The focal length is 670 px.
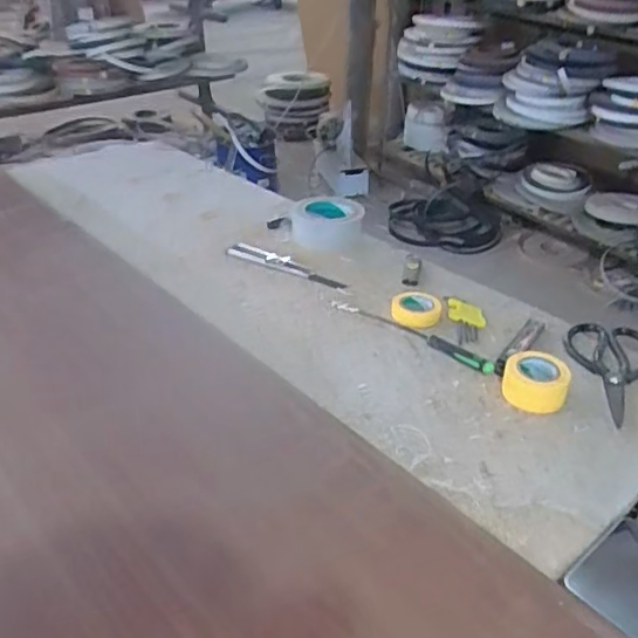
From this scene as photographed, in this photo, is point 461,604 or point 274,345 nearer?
point 461,604

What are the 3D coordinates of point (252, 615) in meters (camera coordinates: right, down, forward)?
(-0.048, 0.213, 0.485)

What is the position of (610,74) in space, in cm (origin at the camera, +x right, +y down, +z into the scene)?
(106.1, -89.1, 244.5)

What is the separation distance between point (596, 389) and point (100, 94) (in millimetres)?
2492

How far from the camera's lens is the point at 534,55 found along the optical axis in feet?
8.539

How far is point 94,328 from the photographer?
81.6 cm

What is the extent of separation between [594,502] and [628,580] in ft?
0.297

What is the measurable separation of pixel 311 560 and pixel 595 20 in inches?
95.06

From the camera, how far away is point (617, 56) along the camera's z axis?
2.358 metres

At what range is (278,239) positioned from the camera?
106.9 centimetres

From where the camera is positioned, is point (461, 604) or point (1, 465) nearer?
point (461, 604)

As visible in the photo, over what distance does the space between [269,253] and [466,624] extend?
0.634m

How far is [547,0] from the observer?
8.144ft

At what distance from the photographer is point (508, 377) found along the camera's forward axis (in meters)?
0.728

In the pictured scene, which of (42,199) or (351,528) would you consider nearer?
(351,528)

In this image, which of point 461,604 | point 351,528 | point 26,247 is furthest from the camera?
point 26,247

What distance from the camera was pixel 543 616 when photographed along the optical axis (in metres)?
0.485

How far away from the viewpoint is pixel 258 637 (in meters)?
0.473

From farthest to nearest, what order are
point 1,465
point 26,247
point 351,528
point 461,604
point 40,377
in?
point 26,247 > point 40,377 > point 1,465 > point 351,528 > point 461,604

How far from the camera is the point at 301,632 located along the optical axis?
475mm

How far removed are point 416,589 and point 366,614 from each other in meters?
0.041

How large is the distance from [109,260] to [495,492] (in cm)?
60.2

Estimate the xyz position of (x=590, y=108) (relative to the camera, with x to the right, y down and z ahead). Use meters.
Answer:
(1.051, -0.816, 2.600)
